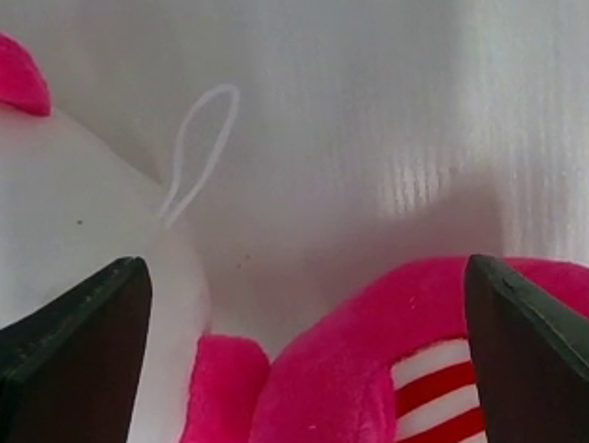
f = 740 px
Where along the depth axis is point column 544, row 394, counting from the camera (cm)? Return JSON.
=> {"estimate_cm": 10.0}
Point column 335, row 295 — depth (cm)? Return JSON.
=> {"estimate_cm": 25.7}
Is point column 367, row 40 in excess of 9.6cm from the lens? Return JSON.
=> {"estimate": true}
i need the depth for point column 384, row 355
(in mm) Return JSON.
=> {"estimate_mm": 210}
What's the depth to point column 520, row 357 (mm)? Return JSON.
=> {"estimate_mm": 111}
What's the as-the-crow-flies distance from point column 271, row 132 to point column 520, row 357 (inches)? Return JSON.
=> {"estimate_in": 5.6}
